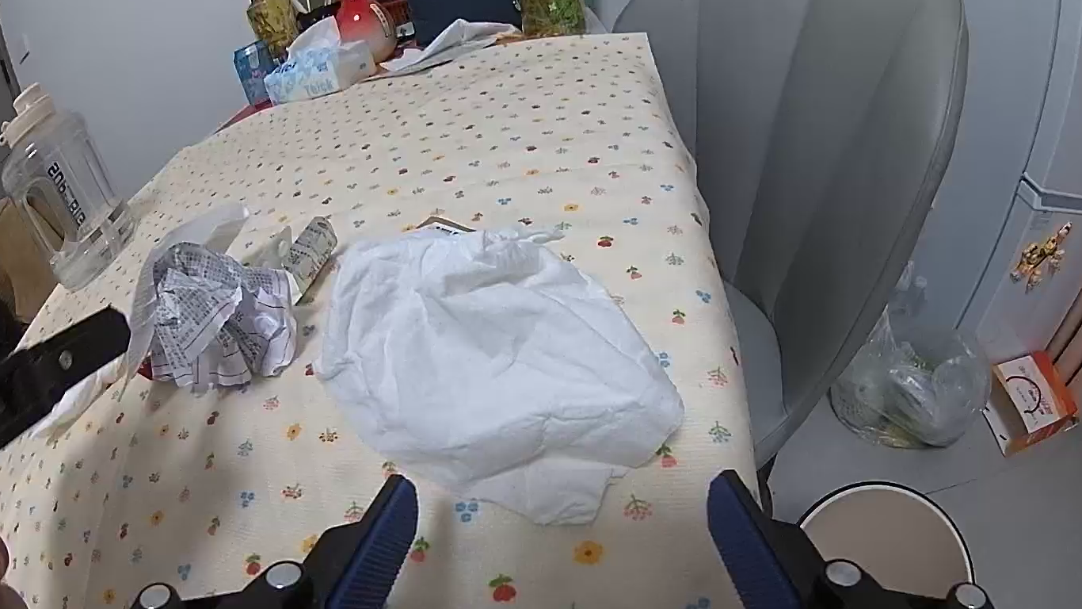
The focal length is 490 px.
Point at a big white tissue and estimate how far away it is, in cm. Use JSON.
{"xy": [497, 351], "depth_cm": 13.6}
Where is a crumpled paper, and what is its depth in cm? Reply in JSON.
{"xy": [211, 321], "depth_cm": 15.7}
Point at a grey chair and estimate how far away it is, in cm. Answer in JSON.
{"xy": [812, 139], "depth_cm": 43.5}
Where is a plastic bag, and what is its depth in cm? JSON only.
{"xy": [908, 392], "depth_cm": 75.9}
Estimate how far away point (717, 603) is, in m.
0.114
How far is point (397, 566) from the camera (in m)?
0.097
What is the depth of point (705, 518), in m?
0.131
